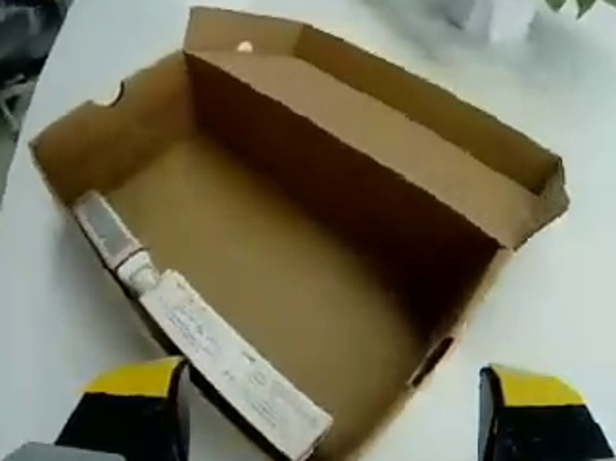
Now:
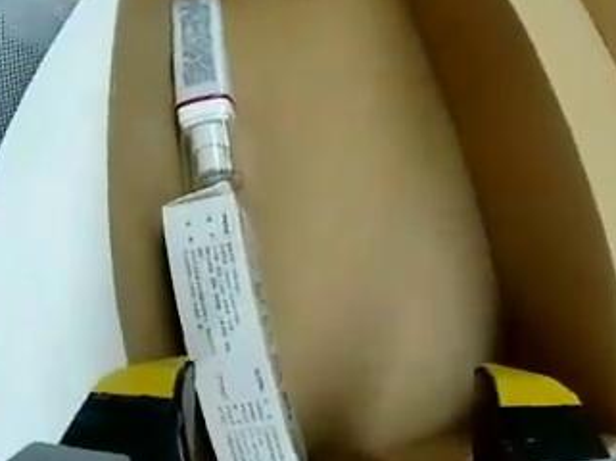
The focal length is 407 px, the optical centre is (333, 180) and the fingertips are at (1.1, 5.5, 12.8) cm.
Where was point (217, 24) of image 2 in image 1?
[111, 210]
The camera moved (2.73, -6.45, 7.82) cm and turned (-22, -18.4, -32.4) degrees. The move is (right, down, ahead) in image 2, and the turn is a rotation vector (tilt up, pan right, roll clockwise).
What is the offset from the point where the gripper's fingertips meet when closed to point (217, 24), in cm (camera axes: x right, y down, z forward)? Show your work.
Same point in image 1: (111, 210)
Lens distortion: too large to triangulate
Estimated depth ≈ 20.3 cm
Right of the camera ≈ -6.3 cm
Down from the camera ≈ -8.5 cm
Offset = (right, down, depth) − fingertips = (-6.3, -8.5, 20.3) − (1.1, 5.5, 12.8) = (-7.4, -14.0, 7.5) cm
Between the fingers? no
